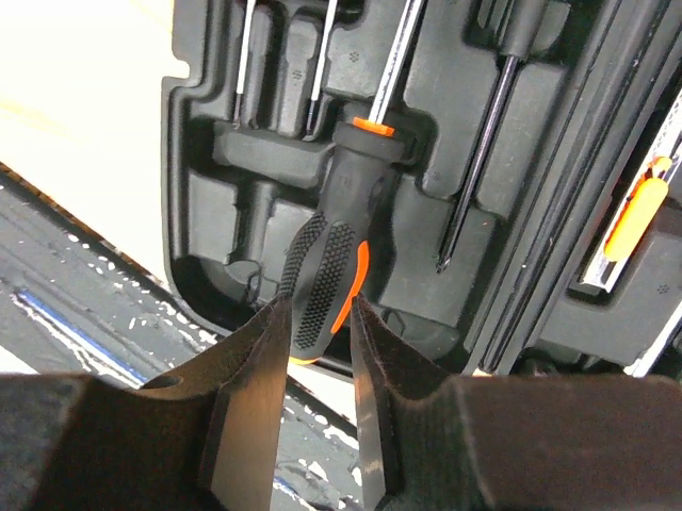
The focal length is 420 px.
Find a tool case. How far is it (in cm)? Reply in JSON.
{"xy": [529, 298], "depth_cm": 15.3}
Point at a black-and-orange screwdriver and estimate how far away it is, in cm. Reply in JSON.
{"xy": [327, 258], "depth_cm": 15.0}
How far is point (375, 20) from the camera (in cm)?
13.8
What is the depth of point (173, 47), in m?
0.15
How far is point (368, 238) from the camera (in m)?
0.16
